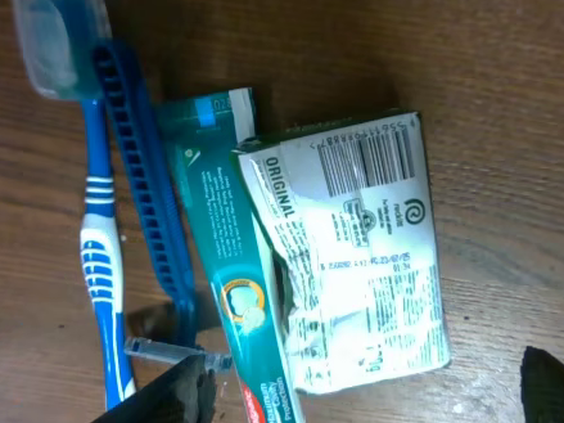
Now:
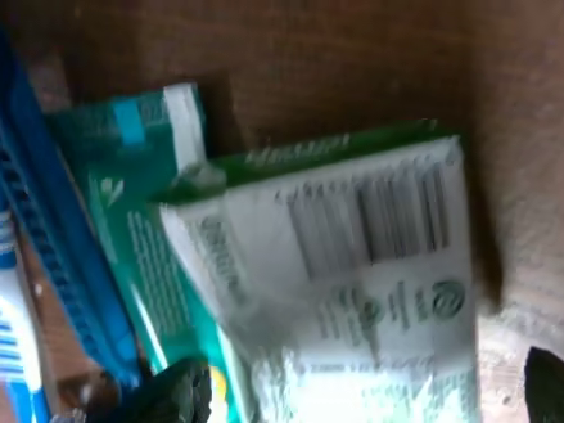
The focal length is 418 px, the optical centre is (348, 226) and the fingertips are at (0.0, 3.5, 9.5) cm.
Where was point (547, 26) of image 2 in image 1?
[474, 51]
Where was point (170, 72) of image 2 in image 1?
[231, 81]
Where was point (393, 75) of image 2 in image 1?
[379, 81]
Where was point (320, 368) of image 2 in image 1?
[334, 265]
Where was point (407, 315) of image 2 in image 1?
[390, 223]
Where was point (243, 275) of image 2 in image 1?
[290, 195]
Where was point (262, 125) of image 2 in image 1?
[291, 114]
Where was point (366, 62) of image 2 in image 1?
[360, 74]
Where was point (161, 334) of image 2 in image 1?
[219, 259]
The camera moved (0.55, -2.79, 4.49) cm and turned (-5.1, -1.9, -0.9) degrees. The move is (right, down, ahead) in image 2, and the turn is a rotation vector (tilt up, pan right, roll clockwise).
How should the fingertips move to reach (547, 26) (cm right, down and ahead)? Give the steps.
Same point in image 1: (474, 51)
Lens distortion: small
Corrected for the turn = (474, 51) rotated by (5.1, 1.9, 0.9) degrees = (498, 5)
Disparity in x = 498 - 547 = -49 px
Pixels from centre = 498 - 348 = 150 px
Depth = (focal length × move right - pixels from centre × move ahead) / disparity = (418 × 0.55 - 150 × 4.49) / (-49) = (229.9 - 673.5) / (-49) = -443.6 / (-49) = 9.1 cm
Right of the camera = (x - centre x) × depth / focal length = (547 - 348) × 9.1 / 418 = 4.3 cm
Down from the camera = (y - centre y) × depth / focal length = (26 - 226) × 9.1 / 418 = -4.4 cm
From the fingertips = (right, down, depth) - fingertips = (4.3, -4.4, 9.1) - (0.0, 3.5, 9.5) = (4.3, -7.9, -0.4) cm
If I closed now, would that point be between the fingertips? no
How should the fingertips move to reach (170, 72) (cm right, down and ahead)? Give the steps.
Same point in image 1: (231, 81)
Lens distortion: small
Corrected for the turn = (231, 81) rotated by (5.1, 1.9, 0.9) degrees = (245, 38)
Disparity in x = 245 - 170 = 75 px
Pixels from centre = 245 - 348 = -103 px
Depth = (focal length × move right - pixels from centre × move ahead) / disparity = (418 × 0.55 - (-103) × 4.49) / 75 = (229.9 - (-462.47)) / 75 = 692.37 / 75 = 9.2 cm
Right of the camera = (x - centre x) × depth / focal length = (170 - 348) × 9.2 / 418 = -3.9 cm
Down from the camera = (y - centre y) × depth / focal length = (72 - 226) × 9.2 / 418 = -3.4 cm
From the fingertips = (right, down, depth) - fingertips = (-3.9, -3.4, 9.2) - (0.0, 3.5, 9.5) = (-3.9, -6.9, -0.3) cm
If I closed now, would that point be between the fingertips? no
